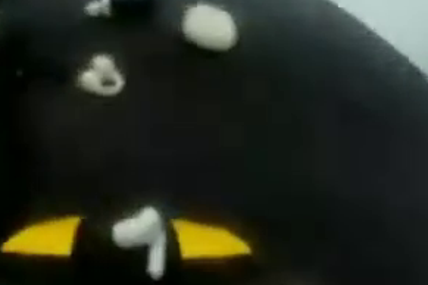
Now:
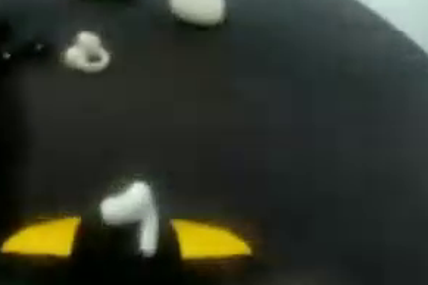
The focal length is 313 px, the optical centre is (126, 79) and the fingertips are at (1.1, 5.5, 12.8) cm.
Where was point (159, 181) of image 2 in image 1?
[168, 202]
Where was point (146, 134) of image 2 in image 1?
[157, 160]
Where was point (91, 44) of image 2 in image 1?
[106, 68]
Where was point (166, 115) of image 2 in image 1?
[177, 142]
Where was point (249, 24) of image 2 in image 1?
[260, 50]
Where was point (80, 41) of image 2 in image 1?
[95, 65]
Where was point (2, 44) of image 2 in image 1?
[17, 62]
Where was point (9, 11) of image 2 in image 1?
[25, 26]
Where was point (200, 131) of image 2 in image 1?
[209, 158]
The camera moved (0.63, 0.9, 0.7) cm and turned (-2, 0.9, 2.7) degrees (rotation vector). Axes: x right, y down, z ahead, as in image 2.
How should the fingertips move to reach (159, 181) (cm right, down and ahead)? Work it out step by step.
Match in image 1: (168, 202)
Lens distortion: too large to triangulate
Depth: about 14.6 cm
Right of the camera: about 1.6 cm
Down from the camera: about 5.0 cm
From the fingertips = (right, down, depth) - fingertips = (1.6, 5.0, 14.6) - (1.1, 5.5, 12.8) = (0.5, -0.5, 1.8) cm
Between the fingers? no
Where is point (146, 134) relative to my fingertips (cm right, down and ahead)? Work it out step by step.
Match in image 1: (157, 160)
Lens distortion: too large to triangulate
Depth: about 17.0 cm
Right of the camera = (x - centre x) * depth / focal length = (146 - 126) * 17.0 / 313 = 1.1 cm
Down from the camera = (y - centre y) * depth / focal length = (134 - 79) * 17.0 / 313 = 3.0 cm
From the fingertips = (right, down, depth) - fingertips = (1.1, 3.0, 17.0) - (1.1, 5.5, 12.8) = (0.0, -2.5, 4.2) cm
Between the fingers? no
